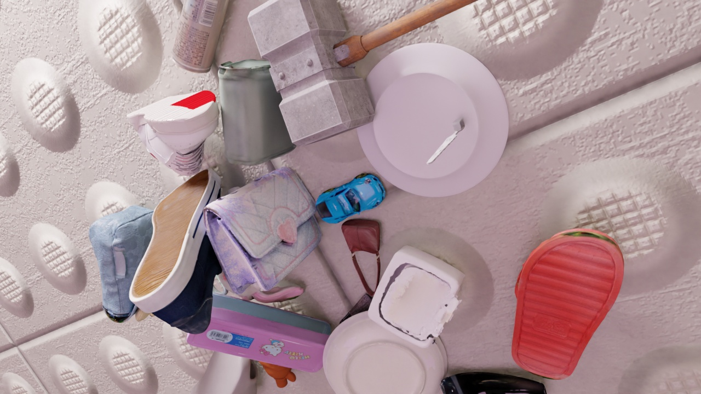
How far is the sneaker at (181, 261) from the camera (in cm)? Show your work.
Opposite edges: (205, 169), (171, 326)
Real size across the view ≈ 21.9 cm
Apparent size = √((205 - 171)² + (326 - 169)²) = 161 px
Focal length ≈ 500 px
Depth = focal length × real size / apparent size = 500 × 21.9 / 161 = 68.0 cm
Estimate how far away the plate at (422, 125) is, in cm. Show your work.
Opposite edges: (432, 43), (432, 196)
Real size across the view ≈ 18.4 cm
Apparent size = 196 - 43 = 153 px
Depth = focal length × real size / apparent size = 500 × 18.4 / 153 = 60.1 cm
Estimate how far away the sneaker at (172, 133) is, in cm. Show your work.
Opposite edges: (126, 116), (218, 116)
Real size across the view ≈ 12.5 cm
Apparent size = 218 - 126 = 92 px
Depth = focal length × real size / apparent size = 500 × 12.5 / 92 = 67.9 cm
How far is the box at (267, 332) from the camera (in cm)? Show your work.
Opposite edges: (187, 335), (322, 366)
Real size across the view ≈ 20.7 cm
Apparent size = √((322 - 187)² + (366 - 335)²) = 139 px
Depth = focal length × real size / apparent size = 500 × 20.7 / 139 = 74.5 cm
